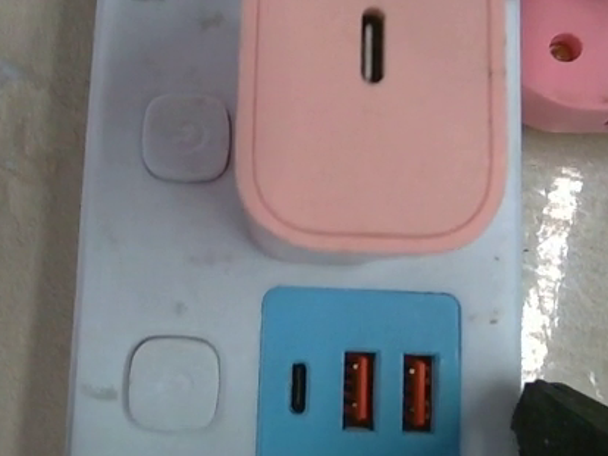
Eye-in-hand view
Q: What's the distance to pixel x=179, y=103 from the camera position in cm? Digits only.
A: 9.7
Q: Find the depth of pixel x=59, y=444. Report lengths in cm. Digits only.
A: 12.1
Q: Along the viewing direction, how far away is pixel x=197, y=315 in cm? Digits only.
A: 9.6
Q: How far away does pixel x=82, y=87 sit from the point where this was shot in cm? Digits only.
A: 12.8
Q: Tell me the distance from the viewpoint to pixel x=18, y=433. Report lengths in cm. Digits only.
A: 12.0
Q: Would you say pixel x=596, y=172 lies more than 30 cm from where the camera is? Yes or no?
A: no
Q: does pixel x=549, y=171 exceed 7.9 cm in distance from the camera
Yes or no?
A: yes
Q: What's the straight distance from pixel x=18, y=433 over to pixel x=179, y=103 in cm? Digits only.
A: 8.1
